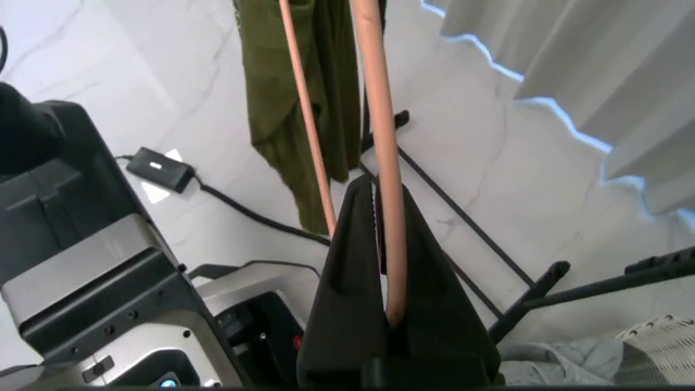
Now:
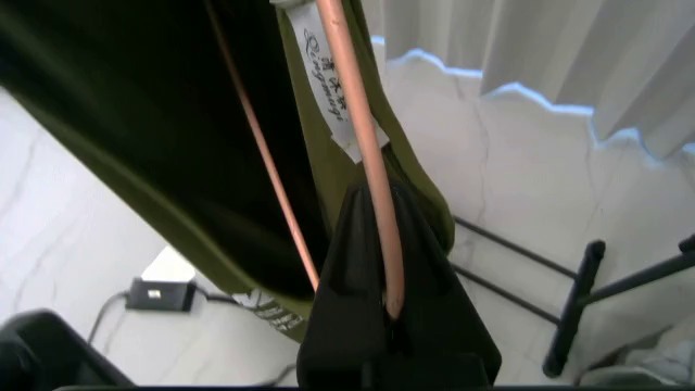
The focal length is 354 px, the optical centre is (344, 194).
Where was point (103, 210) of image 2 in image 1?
[132, 77]
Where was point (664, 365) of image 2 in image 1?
[567, 350]
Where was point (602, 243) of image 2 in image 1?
[567, 265]
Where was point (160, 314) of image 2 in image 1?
[154, 184]
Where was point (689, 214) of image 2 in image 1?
hidden
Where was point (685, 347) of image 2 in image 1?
[590, 342]
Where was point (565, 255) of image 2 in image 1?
[530, 264]
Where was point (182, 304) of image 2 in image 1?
[177, 184]
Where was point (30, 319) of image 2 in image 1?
[64, 104]
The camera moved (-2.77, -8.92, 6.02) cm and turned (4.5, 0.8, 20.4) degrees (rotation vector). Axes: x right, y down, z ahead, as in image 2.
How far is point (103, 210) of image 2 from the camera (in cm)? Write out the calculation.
Match in image 1: (132, 77)
Lens distortion: small
Without the rotation = (132, 77) rotated by (-4.5, -0.8, -20.4) degrees = (106, 186)
Shift in y = 186 - 210 = -24 px
Pixels from centre = 186 - 194 = -8 px
Depth = (focal length * move down - pixels from centre * move ahead) / shift = (354 * (-8.92) - (-8) * 6.02) / (-24) = (-3157.68 - (-48.16)) / (-24) = -3109.52 / (-24) = 129.6 cm
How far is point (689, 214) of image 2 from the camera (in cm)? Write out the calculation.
Match in image 1: hidden, so can't triangulate
Estimated depth ~ 101.3 cm
